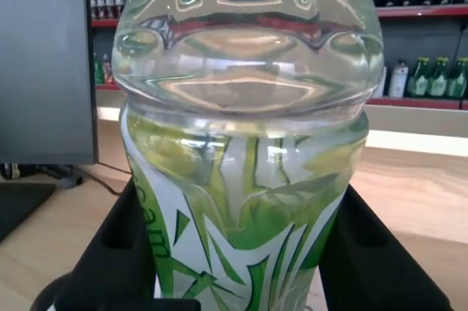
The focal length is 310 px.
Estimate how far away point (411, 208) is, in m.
0.440
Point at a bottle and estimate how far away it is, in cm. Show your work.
Pixel: (458, 75)
Edge pixels: (454, 99), (462, 58)
Span in pixels = √((462 - 454)² + (99 - 58)²) = 42 px
Actual span ≈ 20.4 cm
Distance from the camera = focal length · actual span / span in pixels = 310 · 20.4 / 42 = 150.6 cm
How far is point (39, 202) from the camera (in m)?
0.529
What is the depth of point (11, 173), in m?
0.614
